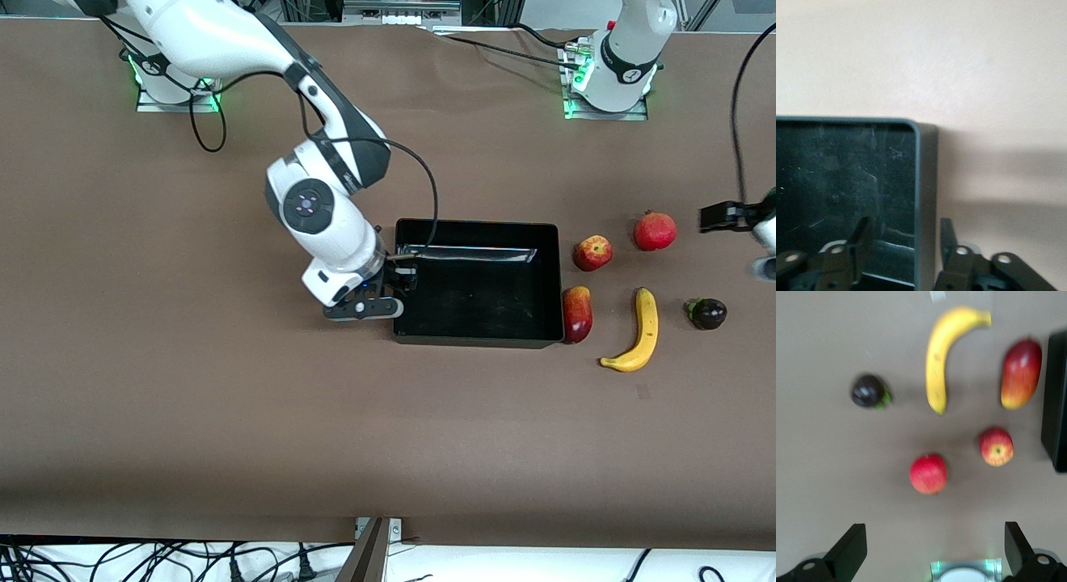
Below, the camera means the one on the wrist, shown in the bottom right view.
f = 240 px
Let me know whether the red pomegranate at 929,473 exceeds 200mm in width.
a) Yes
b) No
b
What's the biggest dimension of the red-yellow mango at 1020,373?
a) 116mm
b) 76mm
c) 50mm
a
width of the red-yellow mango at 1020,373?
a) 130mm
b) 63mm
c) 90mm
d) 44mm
b
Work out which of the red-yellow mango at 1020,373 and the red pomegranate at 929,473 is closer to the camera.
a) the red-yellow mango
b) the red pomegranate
a
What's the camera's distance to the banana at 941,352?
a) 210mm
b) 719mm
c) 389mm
c
